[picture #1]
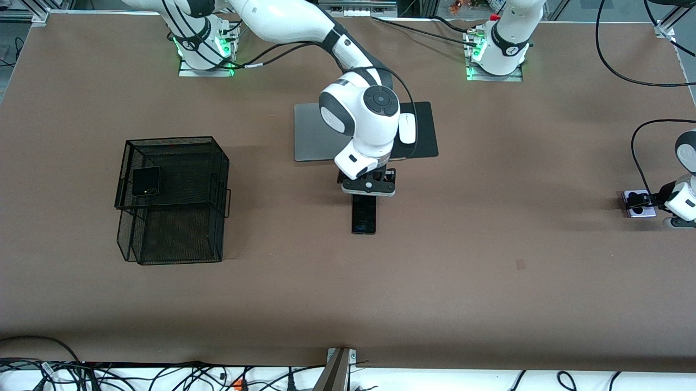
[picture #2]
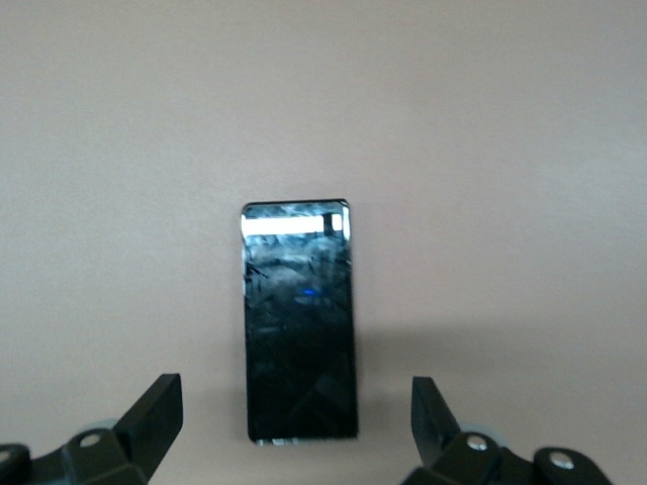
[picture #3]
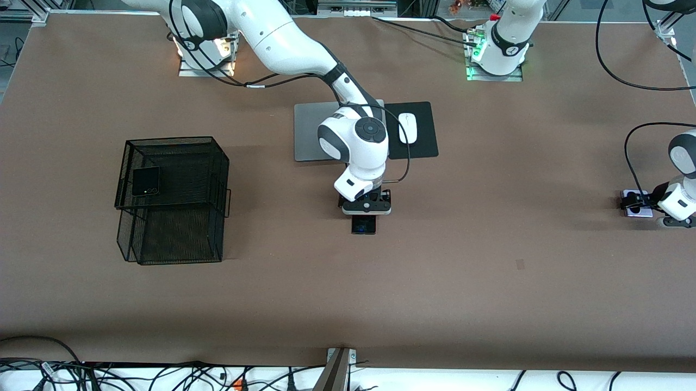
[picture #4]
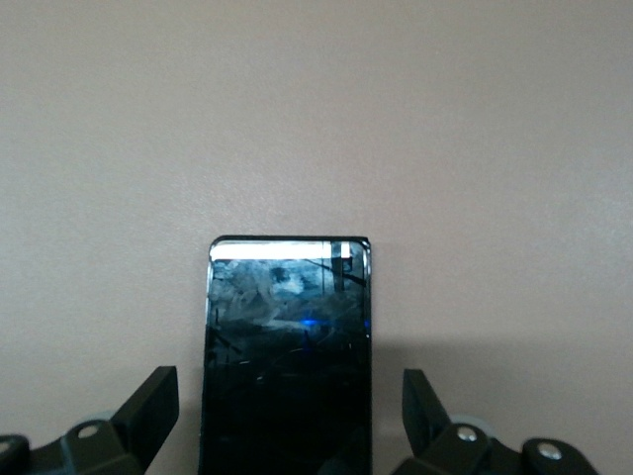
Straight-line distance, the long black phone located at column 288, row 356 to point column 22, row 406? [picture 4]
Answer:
Estimated: 11.9 cm.
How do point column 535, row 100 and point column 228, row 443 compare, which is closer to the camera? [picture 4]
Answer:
It looks like point column 228, row 443 is nearer.
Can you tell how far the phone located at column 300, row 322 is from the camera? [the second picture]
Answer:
I'd estimate 25.0 cm.
